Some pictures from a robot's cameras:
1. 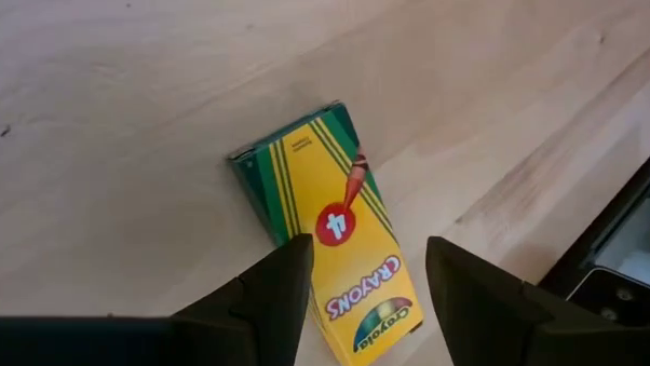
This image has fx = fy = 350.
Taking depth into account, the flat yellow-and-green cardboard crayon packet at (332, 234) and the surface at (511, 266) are 14.0 centimetres apart.
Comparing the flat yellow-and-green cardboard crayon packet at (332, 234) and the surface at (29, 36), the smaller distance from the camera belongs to the surface at (29, 36).
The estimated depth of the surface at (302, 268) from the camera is 8.9 centimetres.
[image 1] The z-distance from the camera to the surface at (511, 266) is 20.2 centimetres.
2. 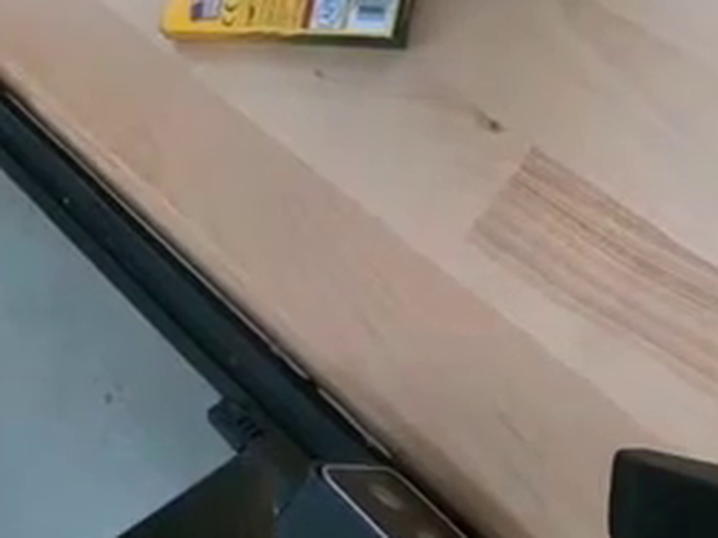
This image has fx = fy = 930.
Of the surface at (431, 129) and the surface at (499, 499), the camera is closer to the surface at (499, 499).
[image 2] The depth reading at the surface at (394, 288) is 29.5 centimetres.
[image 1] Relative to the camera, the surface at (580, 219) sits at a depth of 23.6 centimetres.
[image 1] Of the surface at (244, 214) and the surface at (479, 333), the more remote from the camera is the surface at (244, 214).
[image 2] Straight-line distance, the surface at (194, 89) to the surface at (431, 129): 10.0 centimetres.
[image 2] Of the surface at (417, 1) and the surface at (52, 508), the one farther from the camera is the surface at (52, 508).
